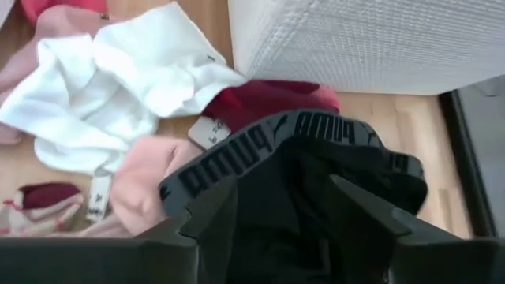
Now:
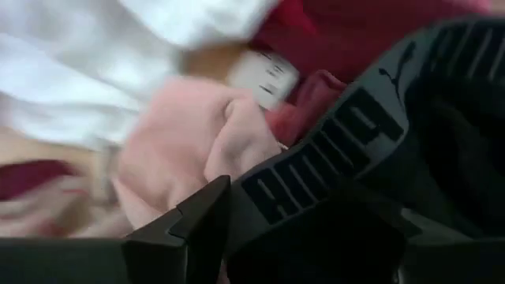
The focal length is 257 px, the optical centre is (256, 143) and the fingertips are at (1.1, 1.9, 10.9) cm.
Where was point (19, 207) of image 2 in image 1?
[42, 213]
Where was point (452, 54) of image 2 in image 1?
[307, 125]
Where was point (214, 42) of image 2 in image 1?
[180, 114]
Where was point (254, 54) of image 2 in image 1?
[205, 118]
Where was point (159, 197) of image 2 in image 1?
[137, 207]
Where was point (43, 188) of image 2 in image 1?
[60, 201]
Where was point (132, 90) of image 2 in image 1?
[126, 139]
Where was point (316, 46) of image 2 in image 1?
[241, 116]
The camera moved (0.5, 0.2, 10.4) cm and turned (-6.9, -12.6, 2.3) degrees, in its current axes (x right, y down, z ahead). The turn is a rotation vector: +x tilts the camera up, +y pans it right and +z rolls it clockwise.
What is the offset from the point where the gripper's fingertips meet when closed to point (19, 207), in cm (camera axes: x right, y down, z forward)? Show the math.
Same point in image 1: (42, 213)
Lens distortion: small
With the camera's turn undone = (42, 213) rotated by (6.9, 12.6, -2.3) degrees = (129, 180)
Parallax in x = 129 - 19 = 110 px
Pixels from centre = 129 - 256 = -127 px
Depth = (focal length * move right - pixels from centre * move ahead) / parallax = (257 * 0.5 - (-127) * 10.4) / 110 = (128.5 - (-1320.8)) / 110 = 1449.3 / 110 = 13.2 cm
Right of the camera = (x - centre x) * depth / focal length = (19 - 256) * 13.2 / 257 = -12.2 cm
Down from the camera = (y - centre y) * depth / focal length = (207 - 143) * 13.2 / 257 = 3.3 cm
From the fingertips = (right, down, depth) - fingertips = (-12.2, 3.3, 13.2) - (1.1, 1.9, 10.9) = (-13.3, 1.4, 2.3) cm
Between the fingers? no
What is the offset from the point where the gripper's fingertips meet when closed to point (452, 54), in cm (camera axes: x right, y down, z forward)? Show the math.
Same point in image 1: (307, 125)
Lens distortion: small
With the camera's turn undone = (307, 125) rotated by (6.9, 12.6, -2.3) degrees = (369, 87)
Parallax in x = 369 - 452 = -83 px
Pixels from centre = 369 - 256 = 113 px
Depth = (focal length * move right - pixels from centre * move ahead) / parallax = (257 * 0.5 - 113 * 10.4) / (-83) = (128.5 - 1175.2) / (-83) = -1046.7 / (-83) = 12.6 cm
Right of the camera ≈ 9.8 cm
Down from the camera ≈ -4.5 cm
From the fingertips = (right, down, depth) - fingertips = (9.8, -4.5, 12.6) - (1.1, 1.9, 10.9) = (8.7, -6.4, 1.7) cm
Between the fingers? no
